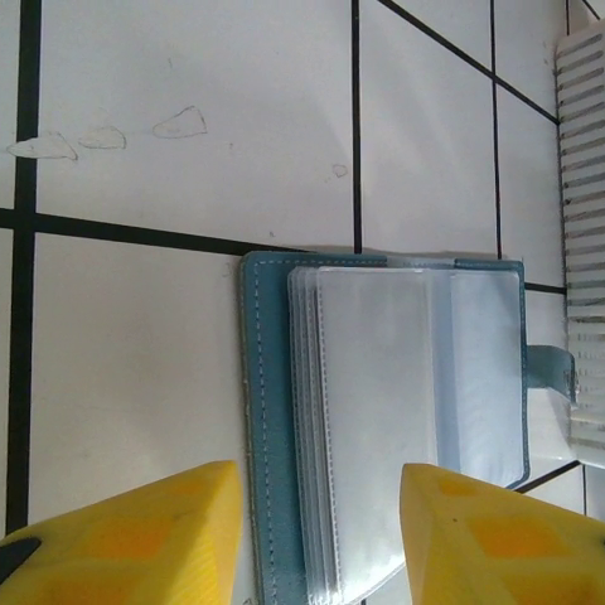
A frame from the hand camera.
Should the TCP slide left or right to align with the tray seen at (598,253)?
right
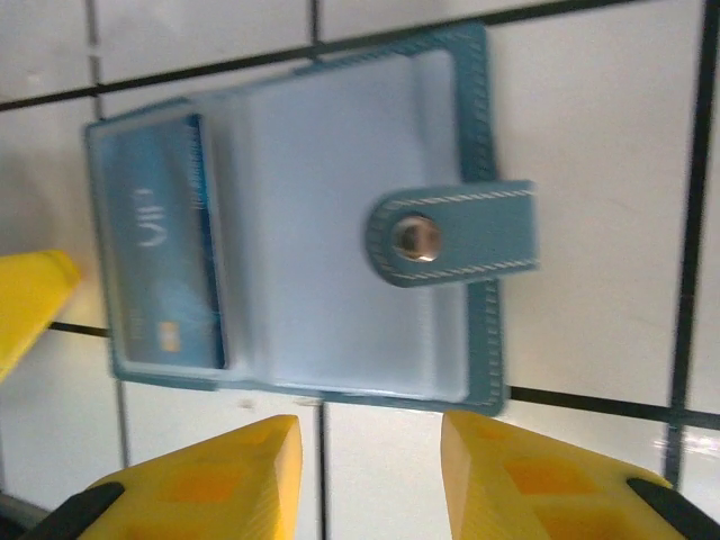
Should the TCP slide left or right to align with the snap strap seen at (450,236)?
right
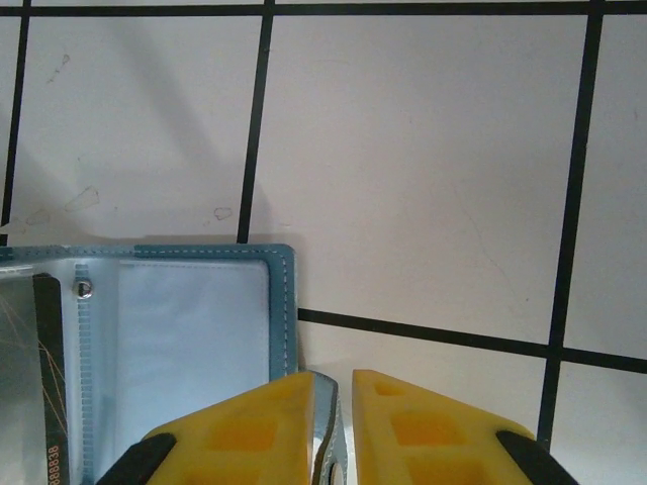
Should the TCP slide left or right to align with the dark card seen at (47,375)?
left
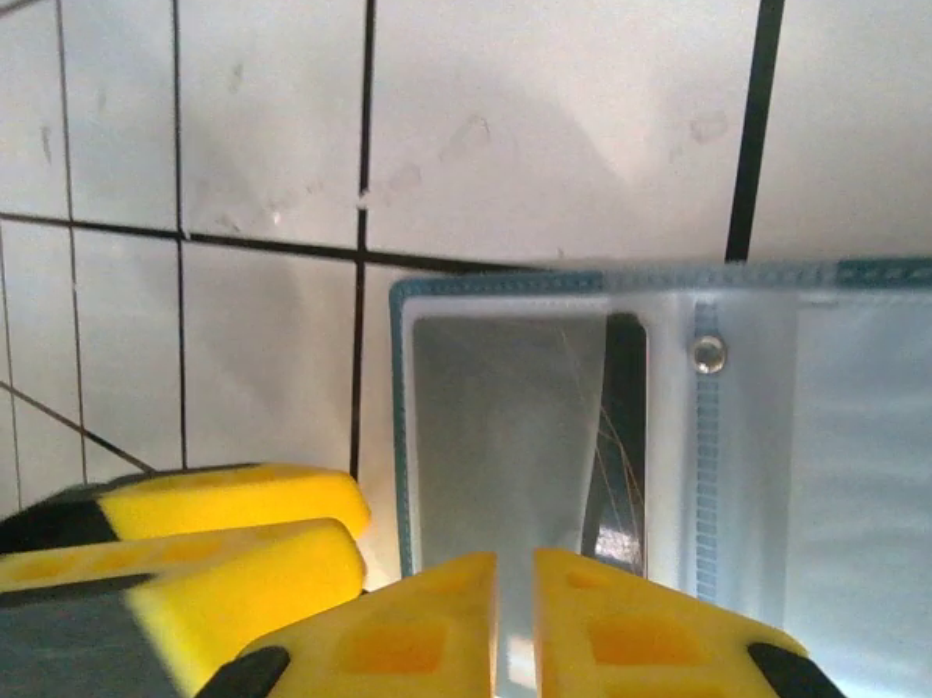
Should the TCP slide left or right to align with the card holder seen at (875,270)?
right
